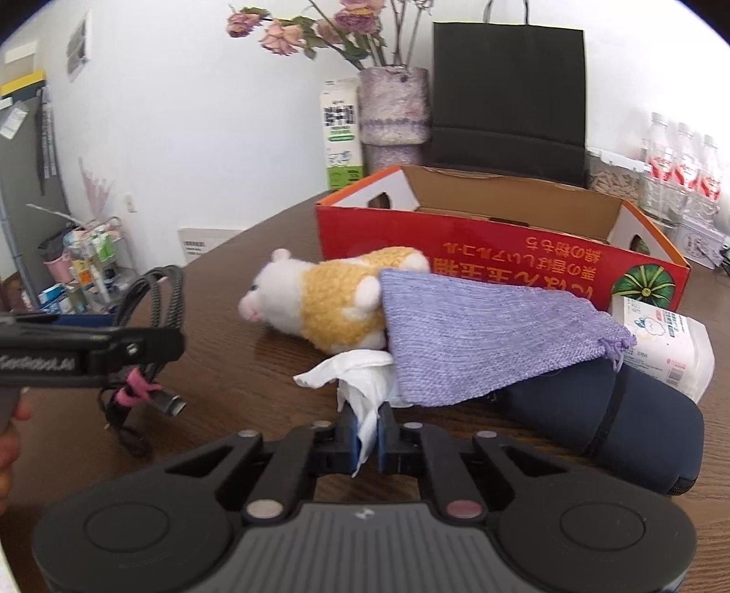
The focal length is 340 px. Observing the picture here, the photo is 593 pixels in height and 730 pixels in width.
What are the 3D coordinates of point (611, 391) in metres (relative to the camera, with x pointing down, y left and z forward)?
(0.032, -0.125, 0.138)

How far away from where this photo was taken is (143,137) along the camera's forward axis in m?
0.933

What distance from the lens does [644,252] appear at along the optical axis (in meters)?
0.258

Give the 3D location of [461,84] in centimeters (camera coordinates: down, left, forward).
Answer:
(-39.0, -15.1, 42.3)

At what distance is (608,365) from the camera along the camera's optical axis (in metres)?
0.150

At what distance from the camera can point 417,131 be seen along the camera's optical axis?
50.7cm

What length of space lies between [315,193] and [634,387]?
79.2cm

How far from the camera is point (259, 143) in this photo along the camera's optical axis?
2.519 ft

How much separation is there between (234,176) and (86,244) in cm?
95.4

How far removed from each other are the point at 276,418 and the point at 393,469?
0.379ft

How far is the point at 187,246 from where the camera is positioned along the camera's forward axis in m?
1.139

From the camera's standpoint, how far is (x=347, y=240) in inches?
11.51

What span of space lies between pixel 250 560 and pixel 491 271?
0.254 meters

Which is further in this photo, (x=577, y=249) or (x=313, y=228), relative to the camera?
(x=313, y=228)

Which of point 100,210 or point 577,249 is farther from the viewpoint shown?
point 100,210

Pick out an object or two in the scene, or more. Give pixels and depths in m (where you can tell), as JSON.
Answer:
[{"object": "dark blue case", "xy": [616, 424], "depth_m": 0.127}, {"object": "wipes pack", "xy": [662, 347]}, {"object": "white-and-yellow plush toy", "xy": [333, 297], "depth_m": 0.193}, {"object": "crumpled white tissue", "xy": [361, 370], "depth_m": 0.141}, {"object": "purple knit pouch", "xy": [479, 338], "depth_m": 0.173}, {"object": "open red cardboard box", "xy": [456, 247], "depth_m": 0.252}]

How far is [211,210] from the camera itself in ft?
3.221

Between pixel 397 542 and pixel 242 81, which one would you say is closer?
pixel 397 542
